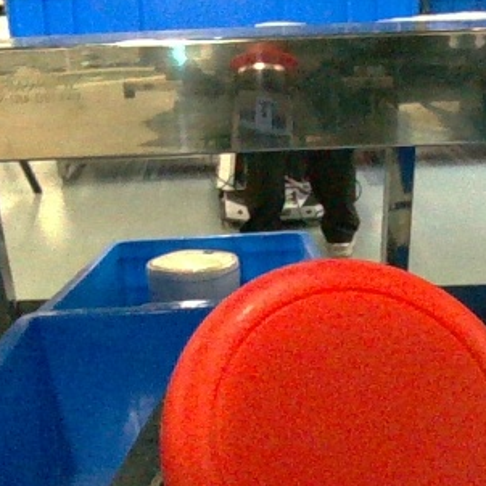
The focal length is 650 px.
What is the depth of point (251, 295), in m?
0.069
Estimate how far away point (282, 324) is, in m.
0.066
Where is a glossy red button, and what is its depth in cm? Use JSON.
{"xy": [353, 449], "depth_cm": 6.3}
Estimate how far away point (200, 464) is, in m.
0.061
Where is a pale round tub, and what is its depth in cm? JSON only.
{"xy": [195, 271], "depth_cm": 95.5}
